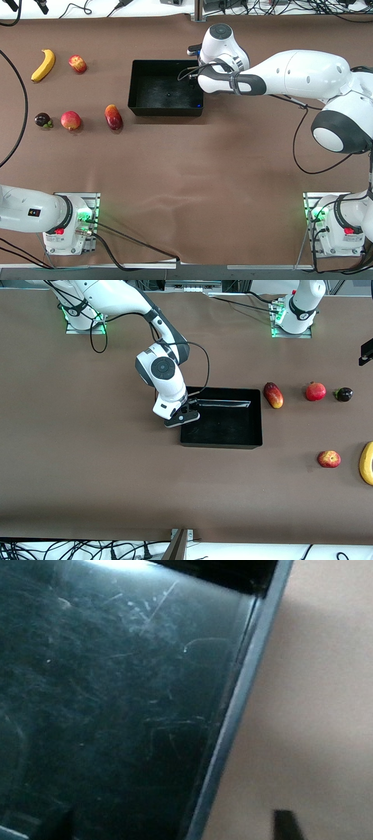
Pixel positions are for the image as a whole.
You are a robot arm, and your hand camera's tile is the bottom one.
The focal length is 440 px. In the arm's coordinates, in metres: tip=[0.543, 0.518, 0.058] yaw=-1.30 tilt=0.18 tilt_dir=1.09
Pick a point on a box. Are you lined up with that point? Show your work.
Box: pixel (68, 680)
Going straight down, the gripper lands at: (198, 786)
Gap right in the picture ≈ -0.072 m
Gap up in the picture ≈ 0.054 m
Picture right, in the arm's axes = (cos(yaw), sin(yaw)) = (cos(-1.30), sin(-1.30)) = (0.267, -0.964)
Picture up, in the arm's axes = (-sin(yaw), cos(yaw)) = (0.964, 0.267)
Move = gap right × picture right + gap up × picture up = -0.072 × (0.267, -0.964) + 0.054 × (0.964, 0.267) = (0.033, 0.084) m
Goal = tip + move = (0.543, 0.518) + (0.033, 0.084) = (0.576, 0.602) m
Length of the move = √(0.033² + 0.084²) = 0.090 m
Lined up (within 0.02 m)? 0.090 ≥ 0.02, so no
